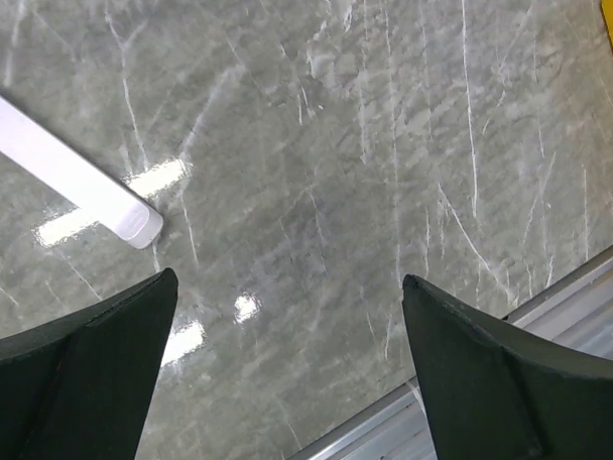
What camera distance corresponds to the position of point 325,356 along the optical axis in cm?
34.4

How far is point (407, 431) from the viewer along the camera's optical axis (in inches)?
14.41

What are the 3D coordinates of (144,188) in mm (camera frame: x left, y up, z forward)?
(124, 32, 302)

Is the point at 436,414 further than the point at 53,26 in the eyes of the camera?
No

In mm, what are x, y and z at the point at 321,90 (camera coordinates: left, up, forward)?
(-12, 116, 329)

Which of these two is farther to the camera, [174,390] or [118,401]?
[174,390]

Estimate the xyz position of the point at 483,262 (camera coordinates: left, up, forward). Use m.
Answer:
(-0.168, -0.031, 0.374)

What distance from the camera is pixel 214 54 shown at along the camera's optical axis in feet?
1.009

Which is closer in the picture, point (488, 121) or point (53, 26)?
point (53, 26)

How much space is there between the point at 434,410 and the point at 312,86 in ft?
0.902

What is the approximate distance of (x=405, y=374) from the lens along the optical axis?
1.192 ft

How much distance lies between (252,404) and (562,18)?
0.457m

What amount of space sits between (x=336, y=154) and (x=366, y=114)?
0.044m

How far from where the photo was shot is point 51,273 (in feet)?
0.954

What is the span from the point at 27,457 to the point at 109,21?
30.7cm

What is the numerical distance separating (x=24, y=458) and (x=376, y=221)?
0.988ft

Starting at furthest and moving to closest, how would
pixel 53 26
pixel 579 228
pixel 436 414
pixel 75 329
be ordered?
pixel 579 228 → pixel 53 26 → pixel 436 414 → pixel 75 329

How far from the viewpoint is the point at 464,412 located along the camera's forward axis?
3.60 inches

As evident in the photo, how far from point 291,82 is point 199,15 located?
8.6 cm

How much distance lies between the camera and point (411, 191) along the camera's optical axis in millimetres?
353

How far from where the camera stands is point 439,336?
0.109m

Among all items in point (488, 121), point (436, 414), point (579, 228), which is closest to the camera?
point (436, 414)

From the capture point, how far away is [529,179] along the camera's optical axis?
0.380m
